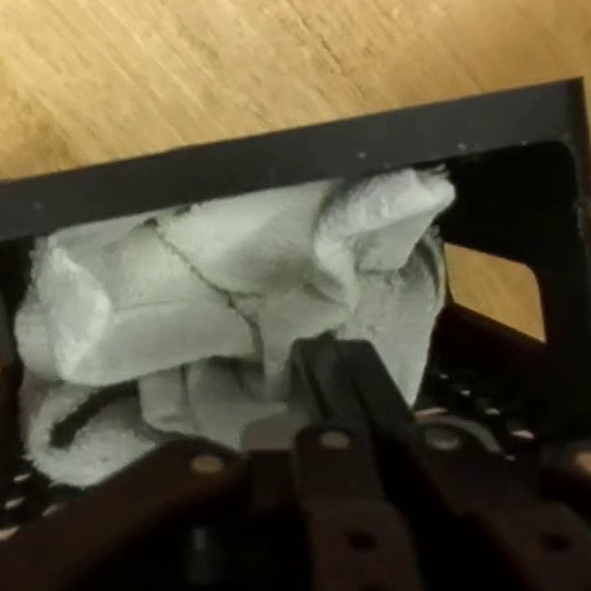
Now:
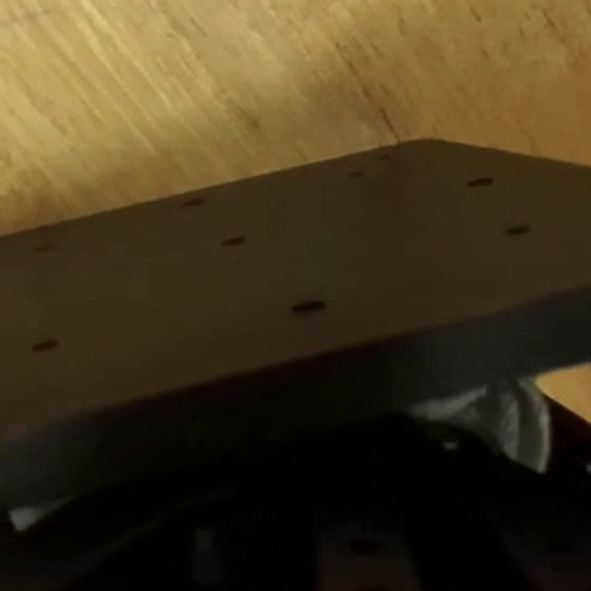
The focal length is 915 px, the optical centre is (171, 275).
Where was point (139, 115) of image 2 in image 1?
[117, 52]
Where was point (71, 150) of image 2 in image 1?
[65, 84]
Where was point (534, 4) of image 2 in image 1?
out of view
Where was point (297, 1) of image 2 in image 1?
out of view
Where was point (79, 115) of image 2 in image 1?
[69, 55]
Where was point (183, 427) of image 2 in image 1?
moved
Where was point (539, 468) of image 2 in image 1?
on the gripper
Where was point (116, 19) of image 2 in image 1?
out of view
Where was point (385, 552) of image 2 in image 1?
on the gripper
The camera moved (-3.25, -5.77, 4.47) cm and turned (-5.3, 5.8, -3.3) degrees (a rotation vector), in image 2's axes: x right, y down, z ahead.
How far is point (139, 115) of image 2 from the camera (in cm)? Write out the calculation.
In image 1: (117, 52)
Lens distortion: small
Corrected for the turn = (117, 52) rotated by (5.3, -5.8, 3.3) degrees = (36, -49)
Parallax in y = -49 − 115 = -164 px
Pixels from centre = -49 − 275 = -324 px
Depth = (focal length × move down − pixels from centre × move ahead) / parallax = (915 × (-5.77) − (-324) × 4.47) / (-164) = (-5279.55 − (-1448.28)) / (-164) = -3831.27 / (-164) = 23.4 cm
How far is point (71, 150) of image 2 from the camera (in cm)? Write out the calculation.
In image 1: (65, 84)
Lens distortion: small
Corrected for the turn = (65, 84) rotated by (5.3, -5.8, 3.3) degrees = (-20, -19)
Parallax in y = -19 − 150 = -169 px
Pixels from centre = -19 − 275 = -294 px
Depth = (focal length × move down − pixels from centre × move ahead) / parallax = (915 × (-5.77) − (-294) × 4.47) / (-169) = (-5279.55 − (-1314.18)) / (-169) = -3965.37 / (-169) = 23.5 cm
